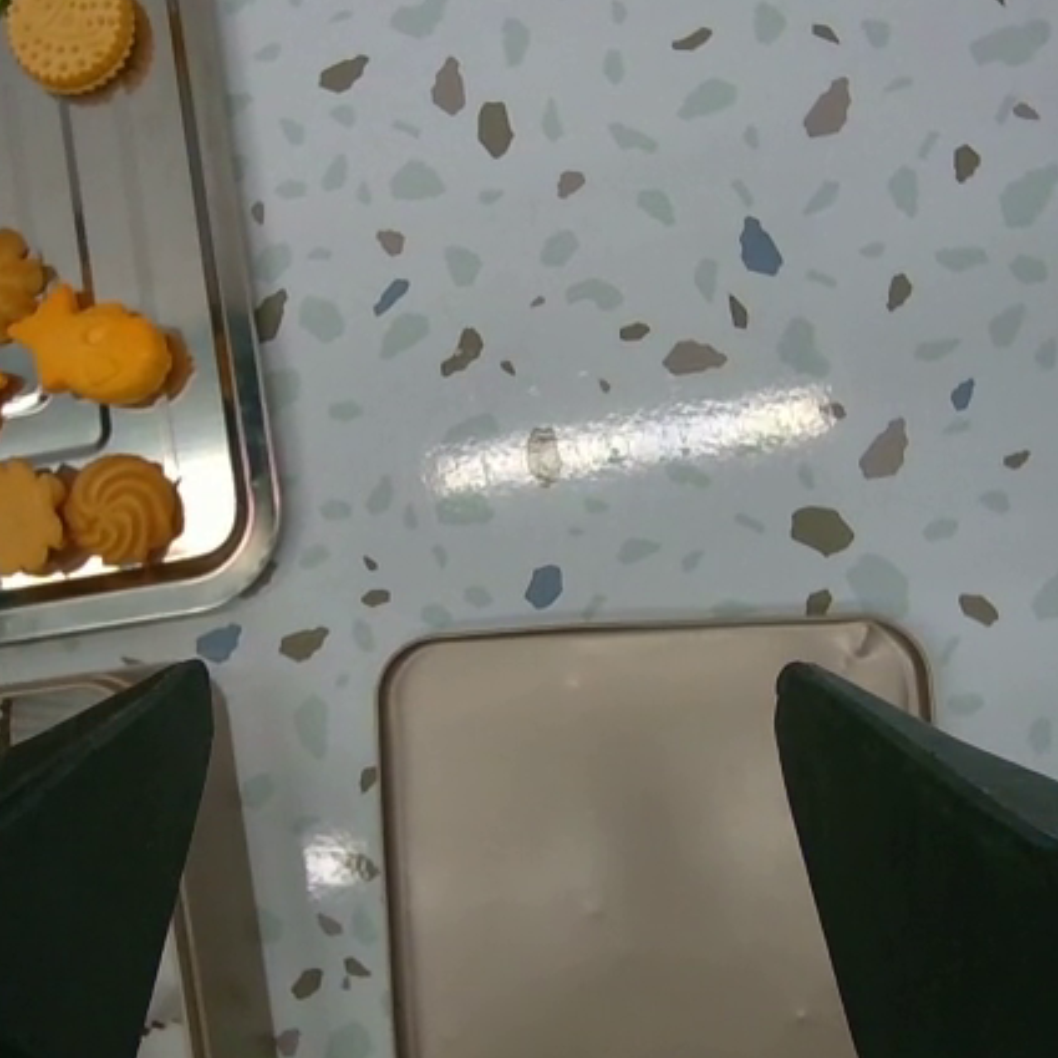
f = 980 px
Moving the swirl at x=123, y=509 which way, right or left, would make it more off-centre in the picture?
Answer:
left
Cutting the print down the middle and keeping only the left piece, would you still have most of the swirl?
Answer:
yes
